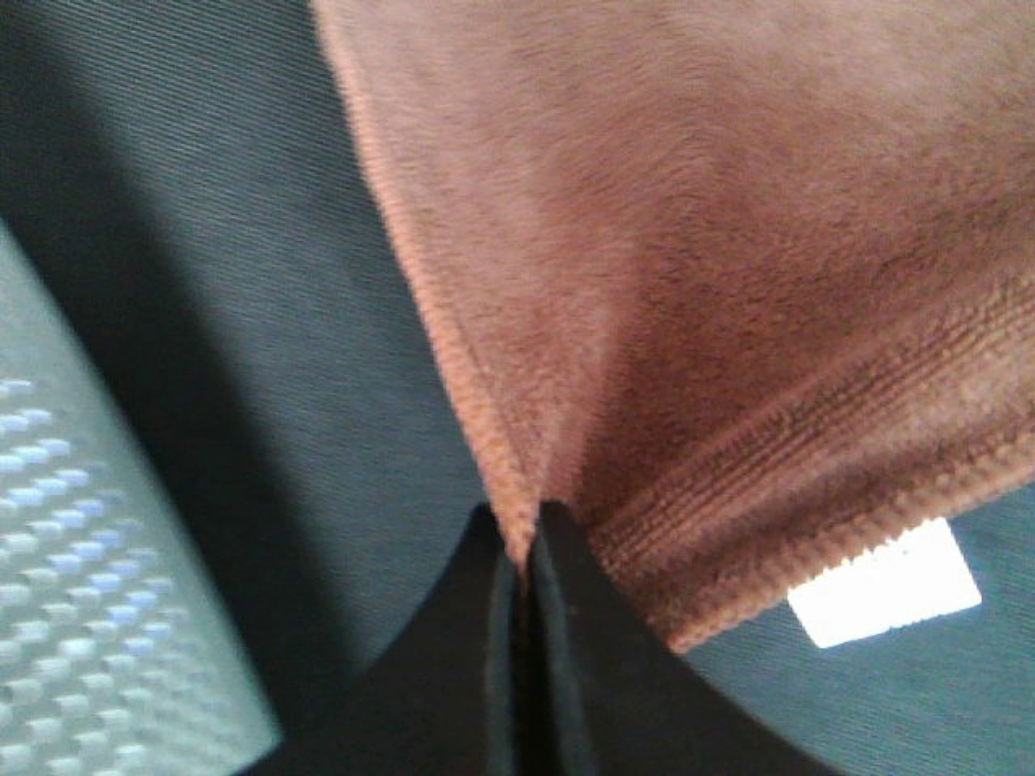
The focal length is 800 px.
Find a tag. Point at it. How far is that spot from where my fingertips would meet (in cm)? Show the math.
Where the fingertips would meet: pixel (513, 562), depth ~ 12.1 cm
Tag: pixel (885, 586), depth ~ 25.9 cm
Ahead = object depth - fingertip depth = 25.9 - 12.1 = 13.8 cm
Right of the fingertips ~ 12.0 cm
Down from the fingertips ~ 4.4 cm
Total distance = sqrt(ahead**2 + right**2 + down**2) = sqrt(13.8**2 + 12.0**2 + 4.4**2) = 18.8 cm
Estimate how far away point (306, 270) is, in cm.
26.7
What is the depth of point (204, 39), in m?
0.264
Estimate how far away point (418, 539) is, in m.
0.273
